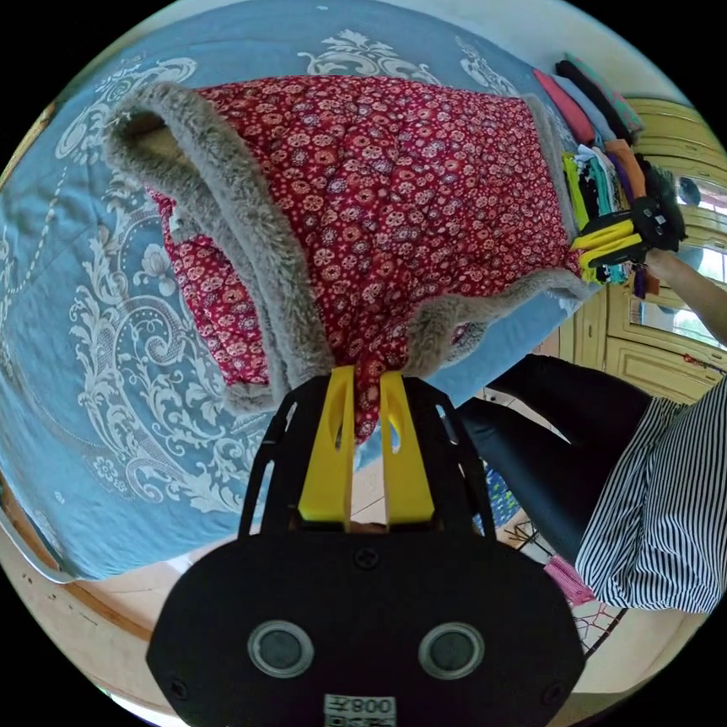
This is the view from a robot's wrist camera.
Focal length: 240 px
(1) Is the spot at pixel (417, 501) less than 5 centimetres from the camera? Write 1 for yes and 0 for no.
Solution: 0
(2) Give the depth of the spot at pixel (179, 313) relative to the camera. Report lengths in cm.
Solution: ~15.8 centimetres.
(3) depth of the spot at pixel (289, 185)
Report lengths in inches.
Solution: ~4.6 inches.
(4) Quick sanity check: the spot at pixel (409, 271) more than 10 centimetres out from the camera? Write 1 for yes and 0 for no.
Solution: 1
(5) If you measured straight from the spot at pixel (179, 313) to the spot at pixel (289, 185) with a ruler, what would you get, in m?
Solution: ~0.131 metres.
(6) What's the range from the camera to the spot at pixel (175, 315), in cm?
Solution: ~15.7 centimetres.
